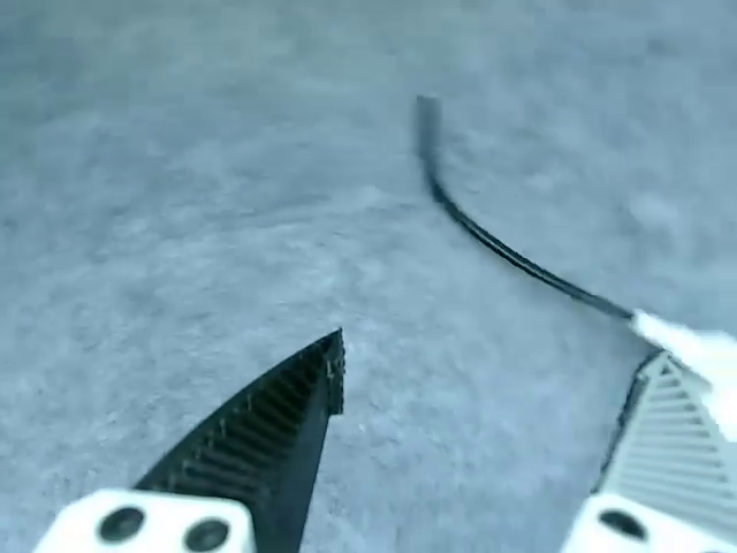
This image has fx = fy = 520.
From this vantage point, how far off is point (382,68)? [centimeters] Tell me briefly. About 18.5 cm.
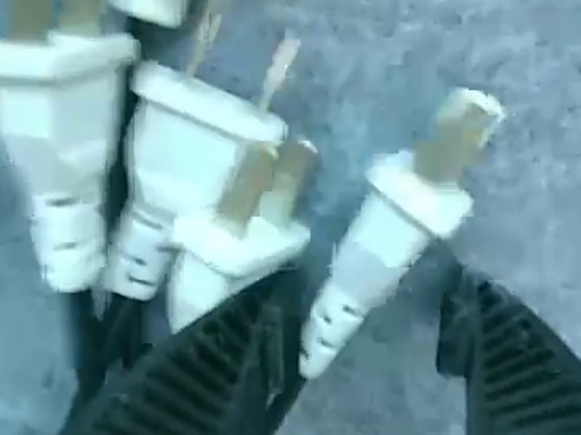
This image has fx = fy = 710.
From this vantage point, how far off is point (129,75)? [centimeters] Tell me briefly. About 11.0 cm.
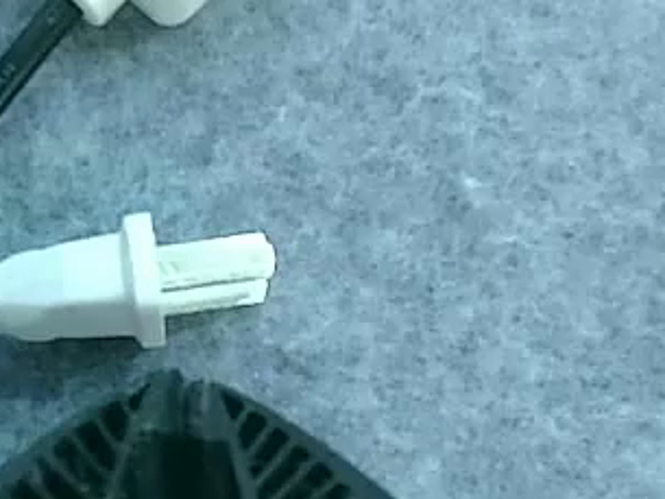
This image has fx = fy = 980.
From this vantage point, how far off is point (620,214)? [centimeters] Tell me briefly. About 15.3 cm.
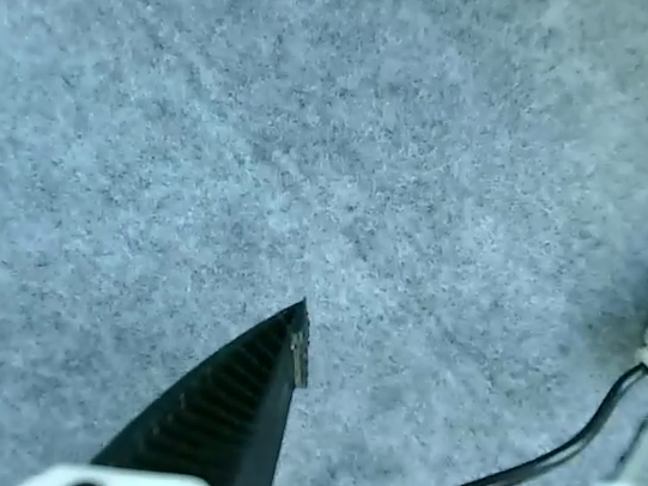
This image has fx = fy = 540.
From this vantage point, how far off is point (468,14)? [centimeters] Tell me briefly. About 14.0 cm.
